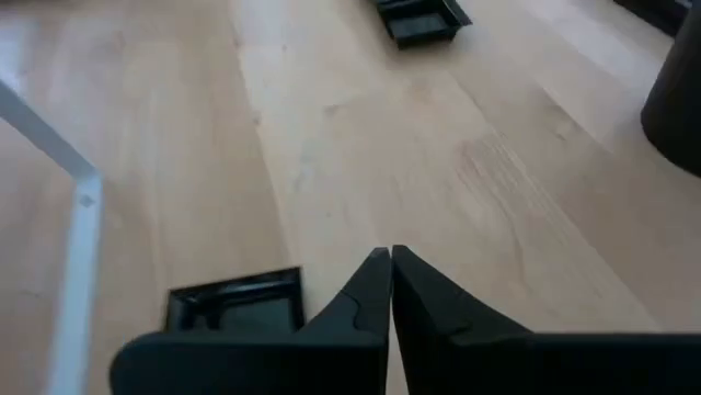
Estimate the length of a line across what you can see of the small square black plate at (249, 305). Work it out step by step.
Physical size ≈ 6.5 cm
Opposite edges: (166, 312), (301, 299)
Apparent size = √((301 − 166)² + (312 − 299)²) = 136 px
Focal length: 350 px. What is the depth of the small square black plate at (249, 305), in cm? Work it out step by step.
Distance = focal length × physical size / apparent size = 350 × 6.5 / 136 = 16.7 cm
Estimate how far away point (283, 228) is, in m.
0.194
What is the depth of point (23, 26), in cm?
35.6
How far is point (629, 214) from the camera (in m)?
0.180
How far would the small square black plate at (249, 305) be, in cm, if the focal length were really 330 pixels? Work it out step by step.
Distance = focal length × physical size / apparent size = 330 × 6.5 / 136 = 15.8 cm
